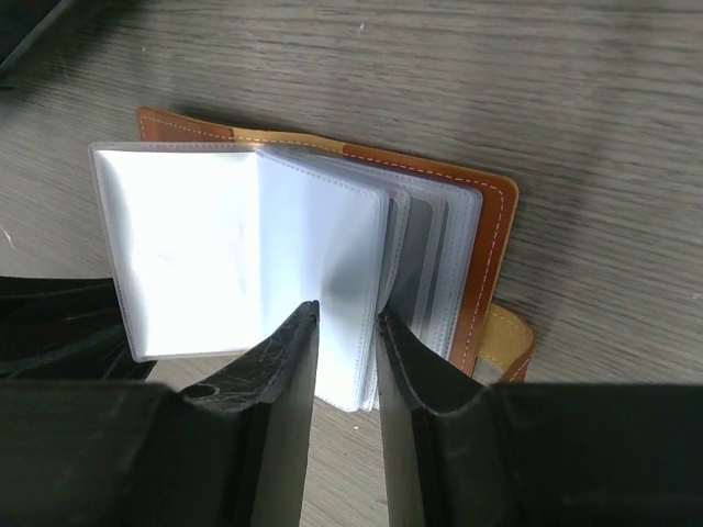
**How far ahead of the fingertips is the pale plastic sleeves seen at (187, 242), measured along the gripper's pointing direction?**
roughly 2.9 cm

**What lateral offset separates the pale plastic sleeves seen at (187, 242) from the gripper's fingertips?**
6.0 cm to the left

